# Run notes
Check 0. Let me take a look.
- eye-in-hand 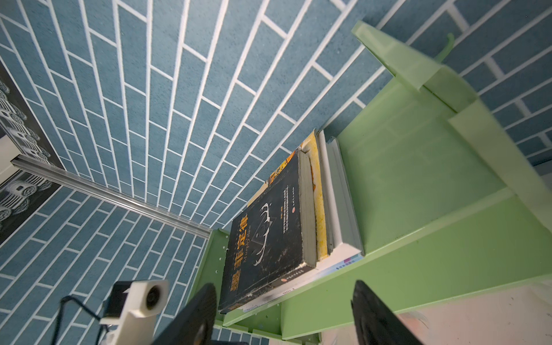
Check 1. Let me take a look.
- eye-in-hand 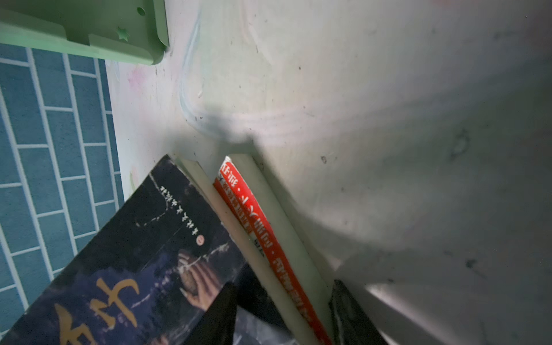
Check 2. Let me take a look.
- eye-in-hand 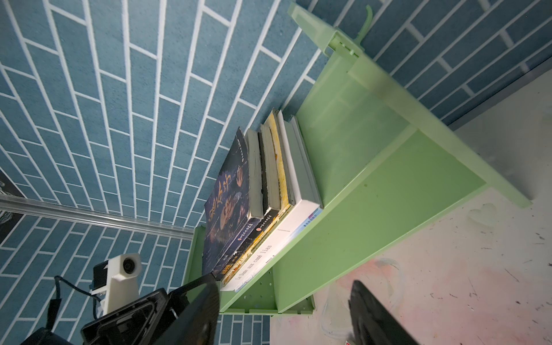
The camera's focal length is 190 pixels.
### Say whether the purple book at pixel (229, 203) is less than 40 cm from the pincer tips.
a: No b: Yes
b

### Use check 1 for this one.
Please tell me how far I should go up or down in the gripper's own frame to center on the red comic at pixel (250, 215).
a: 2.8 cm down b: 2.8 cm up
b

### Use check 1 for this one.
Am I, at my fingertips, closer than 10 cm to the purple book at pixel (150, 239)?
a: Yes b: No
a

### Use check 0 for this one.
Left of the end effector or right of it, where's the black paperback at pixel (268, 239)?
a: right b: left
b

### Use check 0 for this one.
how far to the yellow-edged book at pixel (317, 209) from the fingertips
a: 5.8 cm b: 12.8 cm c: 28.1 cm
b

